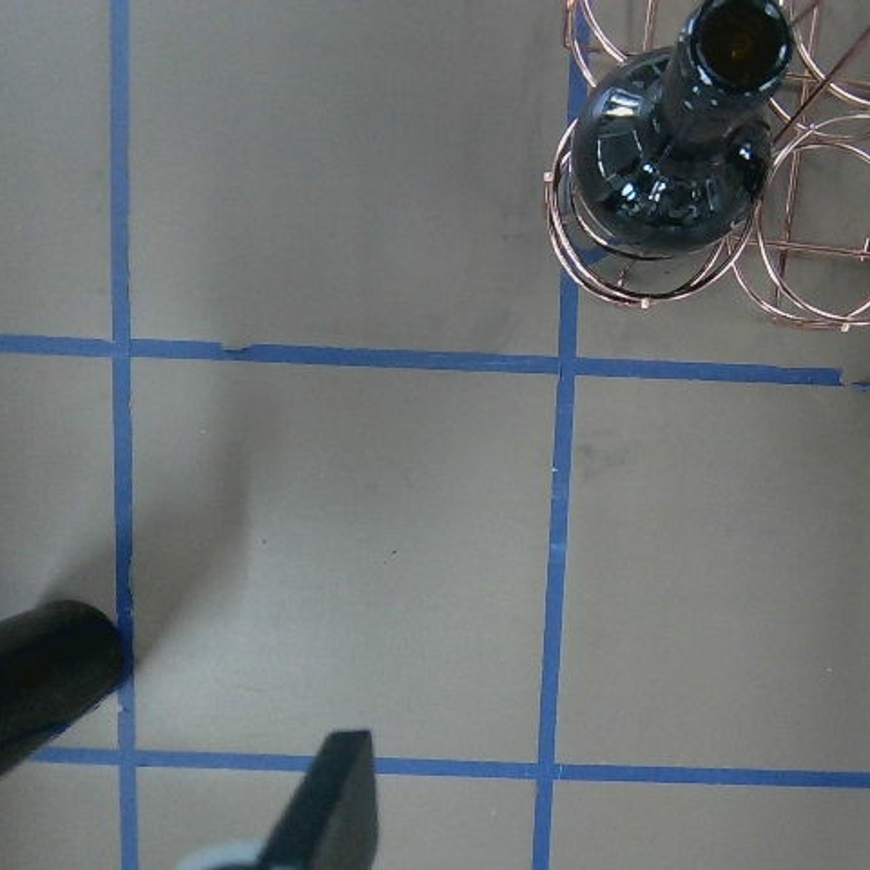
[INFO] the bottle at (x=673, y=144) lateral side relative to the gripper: right
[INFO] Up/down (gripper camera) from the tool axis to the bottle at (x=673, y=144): up
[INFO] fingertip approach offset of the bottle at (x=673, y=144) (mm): 115
